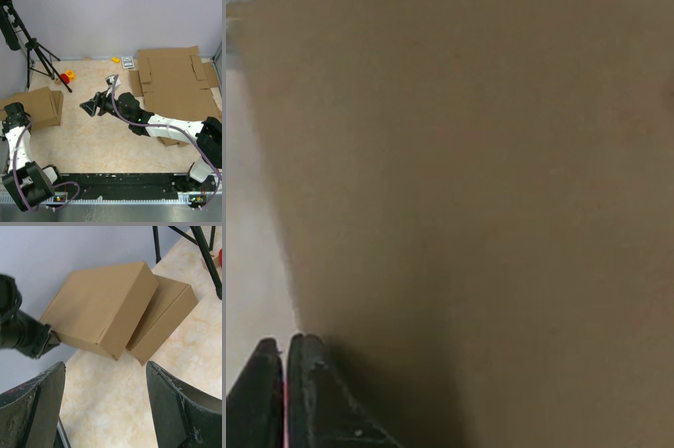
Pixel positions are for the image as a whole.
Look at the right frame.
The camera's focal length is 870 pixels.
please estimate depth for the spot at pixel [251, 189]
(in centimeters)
approximately 24 centimeters

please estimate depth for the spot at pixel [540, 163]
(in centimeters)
approximately 12 centimeters

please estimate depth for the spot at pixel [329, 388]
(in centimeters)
approximately 11 centimeters

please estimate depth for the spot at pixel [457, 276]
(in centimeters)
approximately 12 centimeters

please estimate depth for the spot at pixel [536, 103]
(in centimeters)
approximately 12 centimeters

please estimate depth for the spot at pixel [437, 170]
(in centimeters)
approximately 12 centimeters

